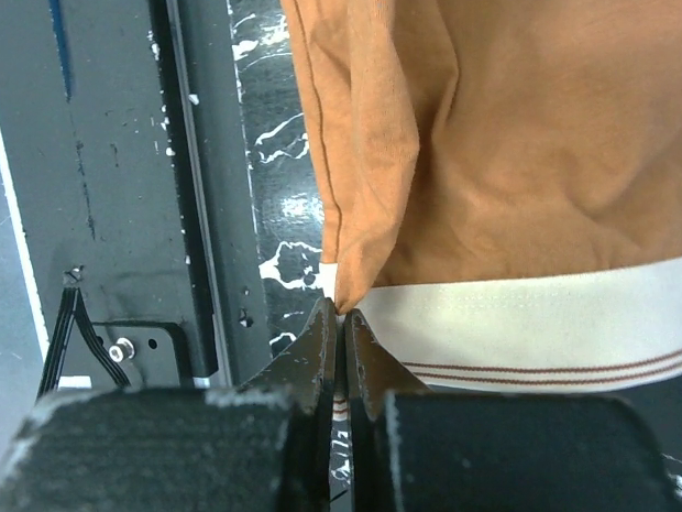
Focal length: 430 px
Looking at the spot at (x=470, y=9) and the spot at (x=309, y=265), what sits nearer the lens is the spot at (x=470, y=9).
From the camera's viewpoint, the closer of the spot at (x=211, y=279) and the spot at (x=506, y=221) is the spot at (x=506, y=221).
The distance from the camera to the spot at (x=444, y=99) is 16.7 centimeters.
Taking depth into account, the spot at (x=470, y=9) and the spot at (x=211, y=279) are 18.2 centimeters apart.
Looking through the camera, the spot at (x=460, y=205) is about 16.9 centimeters away.
The spot at (x=145, y=105) has a depth from the camera of 22.2 centimeters.
